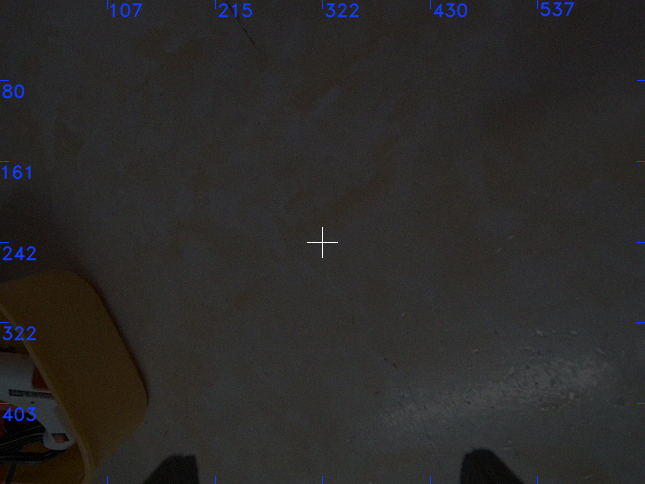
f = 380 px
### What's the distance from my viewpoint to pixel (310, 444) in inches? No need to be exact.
10 in

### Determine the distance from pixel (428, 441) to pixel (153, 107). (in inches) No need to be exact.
10 in

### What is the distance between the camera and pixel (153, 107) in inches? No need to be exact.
9 in

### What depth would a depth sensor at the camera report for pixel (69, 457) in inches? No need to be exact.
13 in

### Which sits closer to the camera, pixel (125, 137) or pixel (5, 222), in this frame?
pixel (125, 137)

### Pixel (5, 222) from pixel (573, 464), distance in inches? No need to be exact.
18 in

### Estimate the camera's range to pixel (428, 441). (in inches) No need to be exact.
8 in

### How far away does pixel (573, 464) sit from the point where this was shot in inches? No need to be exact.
7 in

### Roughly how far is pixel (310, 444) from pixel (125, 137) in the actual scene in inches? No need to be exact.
9 in

